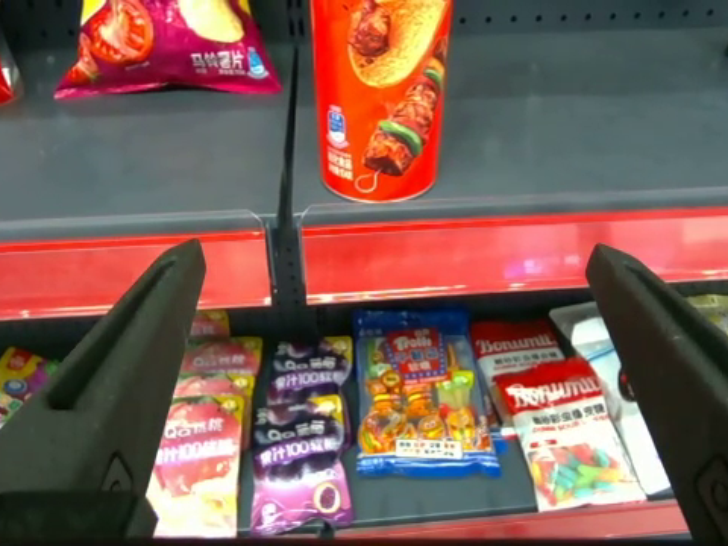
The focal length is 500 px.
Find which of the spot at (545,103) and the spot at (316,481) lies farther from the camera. The spot at (316,481), I'd say.
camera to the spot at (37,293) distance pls I'd say 0.256 m.
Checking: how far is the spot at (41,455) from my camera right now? Estimated at 0.068 m.
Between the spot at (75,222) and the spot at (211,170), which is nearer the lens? The nearer one is the spot at (75,222).
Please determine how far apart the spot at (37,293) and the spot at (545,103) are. 0.350 m
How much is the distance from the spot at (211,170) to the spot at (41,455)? My estimate is 0.247 m.
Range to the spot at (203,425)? 0.587 m or so.
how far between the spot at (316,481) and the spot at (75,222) They're about 0.408 m apart.
